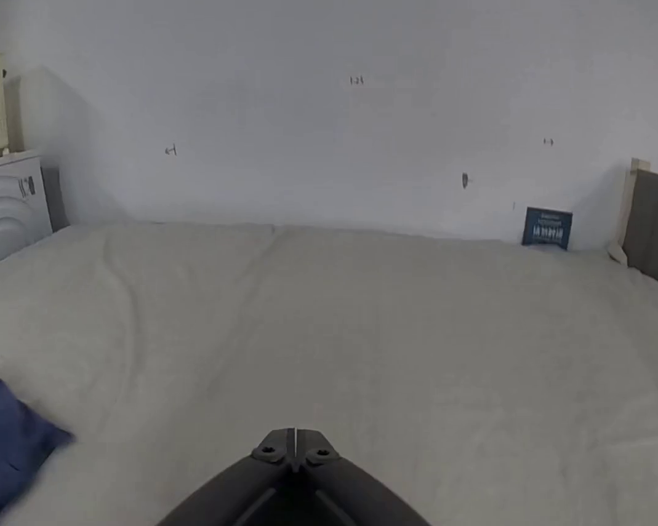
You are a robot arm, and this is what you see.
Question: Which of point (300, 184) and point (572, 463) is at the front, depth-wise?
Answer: point (572, 463)

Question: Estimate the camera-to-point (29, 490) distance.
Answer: 0.211 m

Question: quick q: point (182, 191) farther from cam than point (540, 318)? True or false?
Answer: true

